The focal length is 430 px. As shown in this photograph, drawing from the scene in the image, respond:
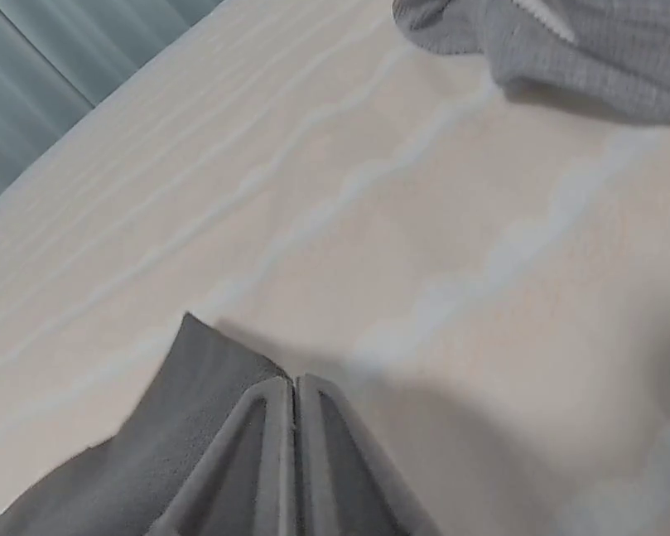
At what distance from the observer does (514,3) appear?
0.498 ft

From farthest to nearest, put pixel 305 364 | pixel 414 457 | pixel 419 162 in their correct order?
pixel 419 162, pixel 305 364, pixel 414 457

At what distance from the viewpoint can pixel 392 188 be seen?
0.602 feet

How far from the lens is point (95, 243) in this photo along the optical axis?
0.339m

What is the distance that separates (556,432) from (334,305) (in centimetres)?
8.8

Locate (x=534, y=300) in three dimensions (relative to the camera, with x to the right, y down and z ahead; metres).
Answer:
(0.059, 0.011, 0.125)

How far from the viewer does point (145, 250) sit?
0.909ft

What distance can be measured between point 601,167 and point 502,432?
0.295ft

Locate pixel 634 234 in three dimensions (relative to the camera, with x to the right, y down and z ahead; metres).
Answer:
(0.089, -0.006, 0.116)

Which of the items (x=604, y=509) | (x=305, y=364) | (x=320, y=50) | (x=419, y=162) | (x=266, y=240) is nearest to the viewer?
(x=604, y=509)

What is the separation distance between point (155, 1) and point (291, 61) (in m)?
0.994

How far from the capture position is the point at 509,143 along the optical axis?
0.525 ft

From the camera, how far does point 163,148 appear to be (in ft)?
1.278

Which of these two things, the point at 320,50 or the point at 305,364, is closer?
the point at 305,364

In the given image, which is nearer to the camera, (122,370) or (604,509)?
(604,509)

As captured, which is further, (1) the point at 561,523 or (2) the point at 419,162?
(2) the point at 419,162

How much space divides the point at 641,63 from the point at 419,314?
0.356ft

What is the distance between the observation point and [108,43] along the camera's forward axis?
1.044 meters

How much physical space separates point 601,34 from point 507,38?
0.136 feet

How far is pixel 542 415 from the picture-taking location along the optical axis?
108 mm

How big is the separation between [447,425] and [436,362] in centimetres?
2.0

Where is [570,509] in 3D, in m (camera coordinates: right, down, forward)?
(0.055, 0.058, 0.092)

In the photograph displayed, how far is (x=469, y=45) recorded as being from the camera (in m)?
0.201
